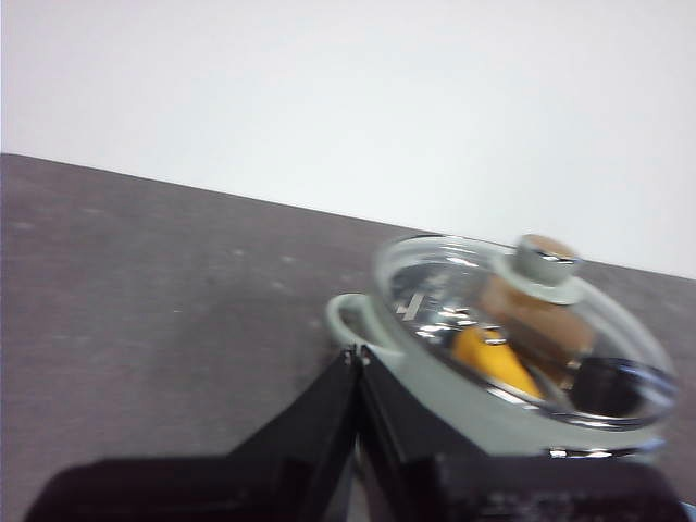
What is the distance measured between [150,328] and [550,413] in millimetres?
347

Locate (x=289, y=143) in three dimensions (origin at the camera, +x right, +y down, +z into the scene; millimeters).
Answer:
(-106, -189, 786)

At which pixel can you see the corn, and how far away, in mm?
(492, 360), 408 mm

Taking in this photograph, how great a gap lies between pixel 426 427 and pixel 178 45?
28.67 inches

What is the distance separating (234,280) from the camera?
0.57 m

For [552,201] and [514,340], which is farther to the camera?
[552,201]

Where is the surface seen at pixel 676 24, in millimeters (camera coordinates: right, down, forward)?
(523, -387, 803)

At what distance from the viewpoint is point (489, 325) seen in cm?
42.7

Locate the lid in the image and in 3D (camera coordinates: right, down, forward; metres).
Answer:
(523, 326), at (0.135, 0.053, 0.400)

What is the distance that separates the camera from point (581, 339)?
0.45 m

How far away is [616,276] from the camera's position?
933 mm

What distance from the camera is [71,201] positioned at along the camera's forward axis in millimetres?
627

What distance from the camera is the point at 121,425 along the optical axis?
0.36 meters

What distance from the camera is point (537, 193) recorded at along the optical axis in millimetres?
928

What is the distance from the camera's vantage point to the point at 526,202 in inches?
36.75

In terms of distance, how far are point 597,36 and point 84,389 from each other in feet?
2.81

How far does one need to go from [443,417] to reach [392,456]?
23.7 centimetres

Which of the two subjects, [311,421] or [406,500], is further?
[311,421]

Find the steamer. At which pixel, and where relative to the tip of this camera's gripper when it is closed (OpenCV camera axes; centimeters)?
(435, 382), offset (4.9, 4.7, 17.0)
